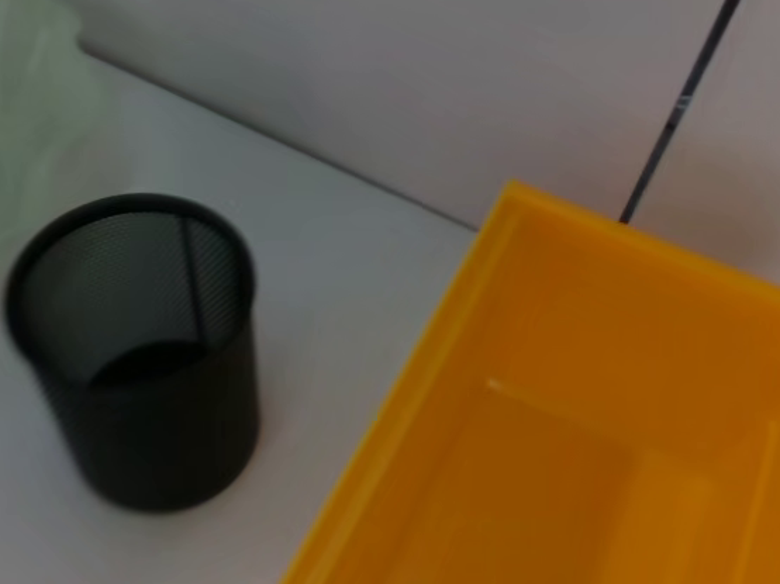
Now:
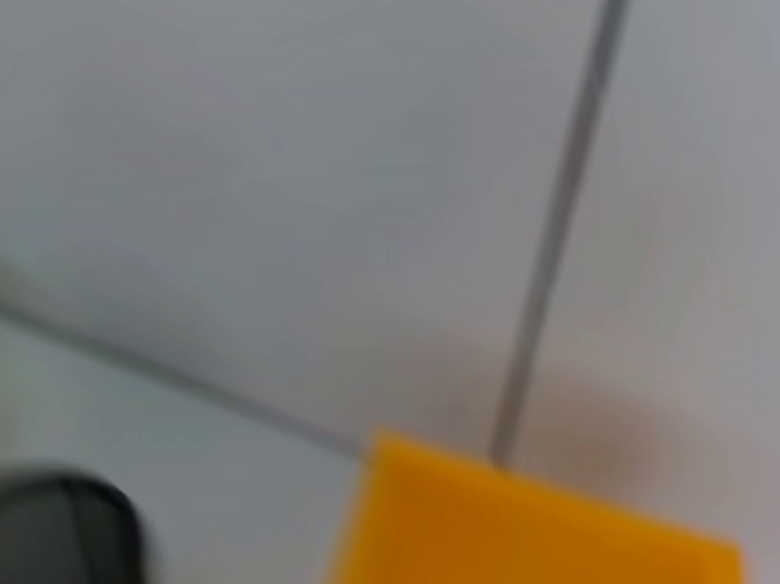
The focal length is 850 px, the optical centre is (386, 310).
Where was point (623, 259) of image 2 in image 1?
out of view
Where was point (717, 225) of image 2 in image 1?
out of view
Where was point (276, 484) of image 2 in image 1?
[361, 241]
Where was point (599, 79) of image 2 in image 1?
out of view
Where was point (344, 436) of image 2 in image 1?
[434, 198]
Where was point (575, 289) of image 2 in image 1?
[729, 30]
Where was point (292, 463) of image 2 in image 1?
[378, 221]
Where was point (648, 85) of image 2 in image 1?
out of view
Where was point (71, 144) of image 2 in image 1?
out of view
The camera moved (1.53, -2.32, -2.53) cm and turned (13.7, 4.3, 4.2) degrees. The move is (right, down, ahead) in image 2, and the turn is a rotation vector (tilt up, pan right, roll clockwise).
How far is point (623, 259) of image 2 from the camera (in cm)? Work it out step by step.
Match in image 1: out of view, so can't triangulate
Depth by eye ≈ 34.7 cm
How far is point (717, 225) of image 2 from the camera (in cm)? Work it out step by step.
Match in image 1: out of view, so can't triangulate
Depth by eye ≈ 32.3 cm
